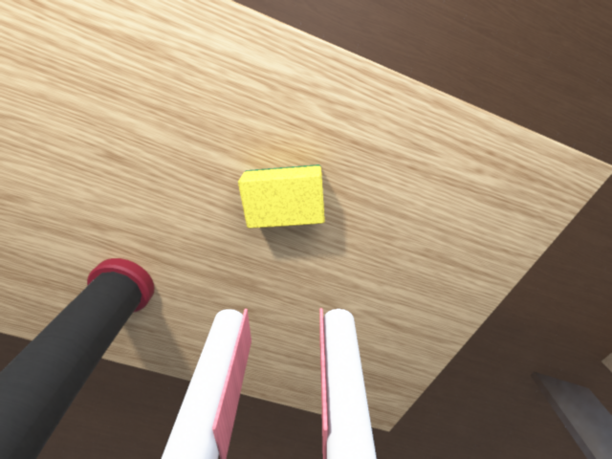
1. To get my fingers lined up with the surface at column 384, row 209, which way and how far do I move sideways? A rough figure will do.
10 cm right.
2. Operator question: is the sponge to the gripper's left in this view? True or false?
True.
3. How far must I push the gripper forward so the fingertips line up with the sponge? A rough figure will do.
26 cm.
